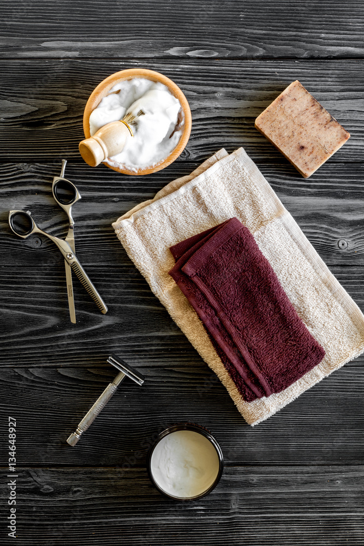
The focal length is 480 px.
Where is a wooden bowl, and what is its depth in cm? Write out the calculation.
Pixel: (152, 77)
Edges: (103, 80), (183, 149)
Span in the image = sqrt((183 - 103)**2 + (149 - 80)**2) = 106 px
Real span ~ 9.9 cm
Depth = focal length * real span / span in the image = 480 * 9.9 / 106 = 44.8 cm
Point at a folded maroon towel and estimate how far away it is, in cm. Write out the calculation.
Pixel: (244, 309)
Edges: (198, 234), (288, 385)
Span in the image = sqrt((288 - 198)**2 + (385 - 234)**2) = 176 px
Real span ~ 16.8 cm
Depth = focal length * real span / span in the image = 480 * 16.8 / 176 = 45.8 cm
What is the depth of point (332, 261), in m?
0.502
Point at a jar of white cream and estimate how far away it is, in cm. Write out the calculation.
Pixel: (185, 462)
Edges: (175, 499), (195, 424)
Span in the image = sqrt((195 - 175)**2 + (499 - 424)**2) = 78 px
Real span ~ 7.5 cm
Depth = focal length * real span / span in the image = 480 * 7.5 / 78 = 46.2 cm
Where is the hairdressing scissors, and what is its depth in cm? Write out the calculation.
Pixel: (66, 244)
Edges: (53, 179), (102, 312)
Span in the image = sqrt((102 - 53)**2 + (312 - 179)**2) = 142 px
Real span ~ 14.5 cm
Depth = focal length * real span / span in the image = 480 * 14.5 / 142 = 49.0 cm
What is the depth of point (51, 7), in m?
0.492
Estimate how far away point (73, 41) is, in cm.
49.2
